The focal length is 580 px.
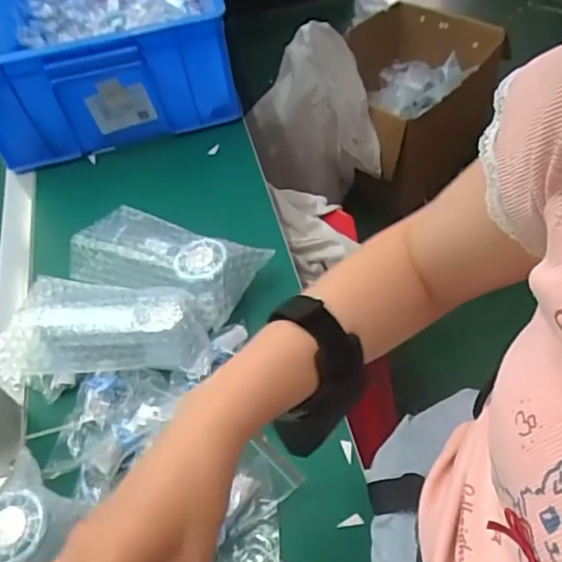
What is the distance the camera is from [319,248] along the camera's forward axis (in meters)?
0.834

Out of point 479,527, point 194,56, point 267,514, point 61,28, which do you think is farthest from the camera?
point 61,28

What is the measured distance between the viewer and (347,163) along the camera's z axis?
1435mm

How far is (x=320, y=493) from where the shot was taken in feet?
1.605

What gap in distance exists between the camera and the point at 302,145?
1.376m

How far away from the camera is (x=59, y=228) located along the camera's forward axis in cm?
83.9

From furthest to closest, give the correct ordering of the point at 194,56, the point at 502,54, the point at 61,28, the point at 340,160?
1. the point at 502,54
2. the point at 340,160
3. the point at 61,28
4. the point at 194,56

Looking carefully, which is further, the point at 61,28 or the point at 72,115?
the point at 61,28

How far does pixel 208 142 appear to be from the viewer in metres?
0.818

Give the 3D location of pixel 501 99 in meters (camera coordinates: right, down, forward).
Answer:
(0.105, -0.086, 0.267)

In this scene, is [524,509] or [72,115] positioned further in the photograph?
[72,115]

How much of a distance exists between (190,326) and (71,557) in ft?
1.009

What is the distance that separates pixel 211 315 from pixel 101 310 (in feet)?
0.344

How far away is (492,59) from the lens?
165.6 cm

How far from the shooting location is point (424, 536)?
0.322 metres

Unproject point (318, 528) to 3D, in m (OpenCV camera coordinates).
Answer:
(0.032, 0.205, 0.480)

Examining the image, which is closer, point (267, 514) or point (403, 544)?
point (403, 544)

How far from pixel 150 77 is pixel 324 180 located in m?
0.833

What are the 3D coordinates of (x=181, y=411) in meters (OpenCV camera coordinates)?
(-0.051, 0.067, 0.300)

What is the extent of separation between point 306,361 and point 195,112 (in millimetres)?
549

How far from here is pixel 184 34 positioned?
686 millimetres

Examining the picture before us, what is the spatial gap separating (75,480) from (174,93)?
18.87 inches

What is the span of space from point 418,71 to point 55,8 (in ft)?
3.951
